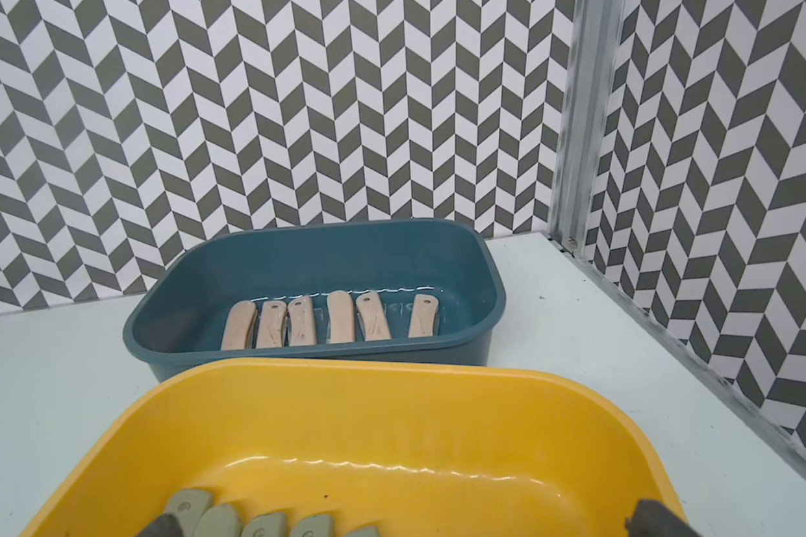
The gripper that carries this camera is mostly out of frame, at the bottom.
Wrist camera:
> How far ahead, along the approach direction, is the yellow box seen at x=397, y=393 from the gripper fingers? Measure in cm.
Roughly 10.7 centimetres.
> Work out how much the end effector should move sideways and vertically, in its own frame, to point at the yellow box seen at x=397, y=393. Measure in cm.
The sideways and vertical offset from the gripper's axis to the yellow box seen at x=397, y=393 is 1.2 centimetres right and 5.6 centimetres down.
